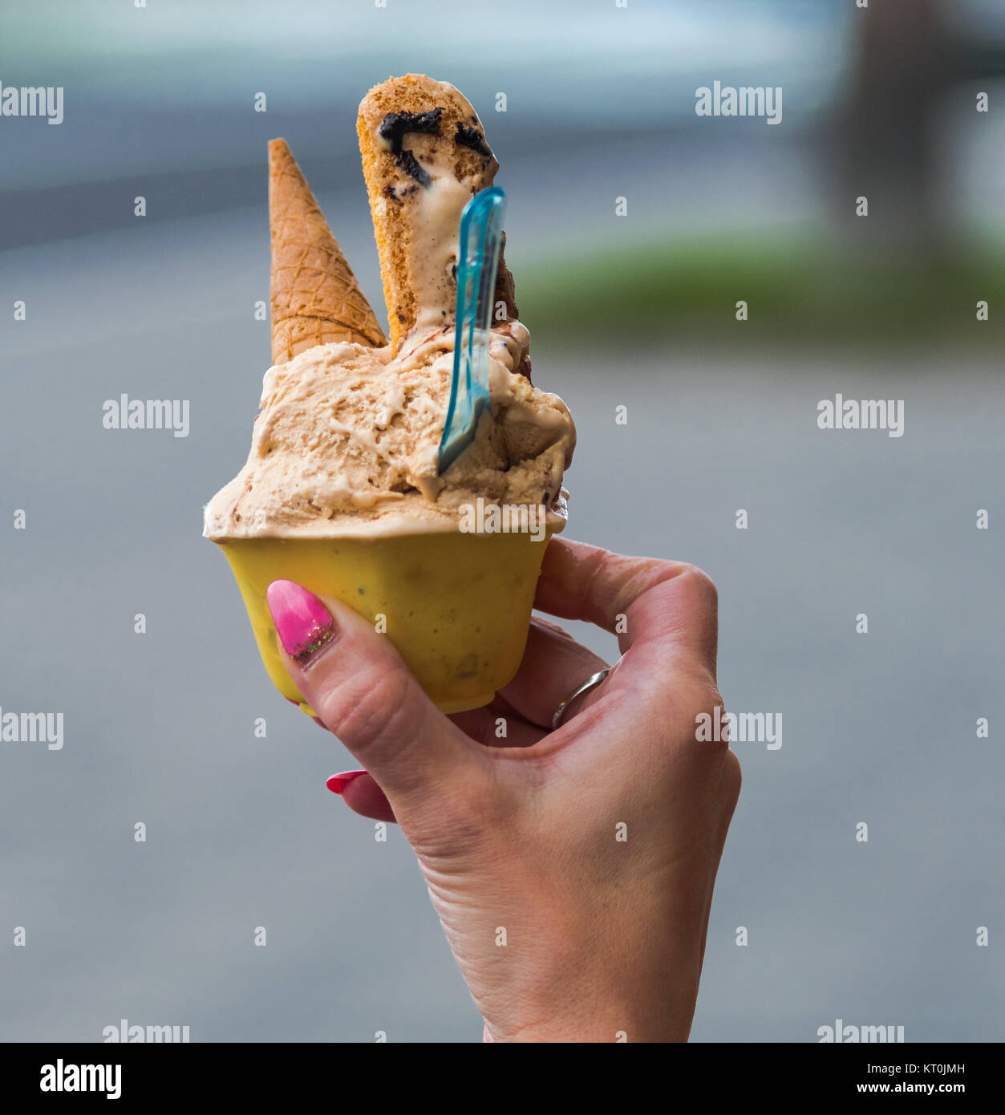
[INFO] direct distance the yellow plastic cup at (411, 598)–the pointed ice cream cone at (309, 269): 0.09 m.
[INFO] the yellow plastic cup at (411, 598) depth (from camera): 0.38 m.
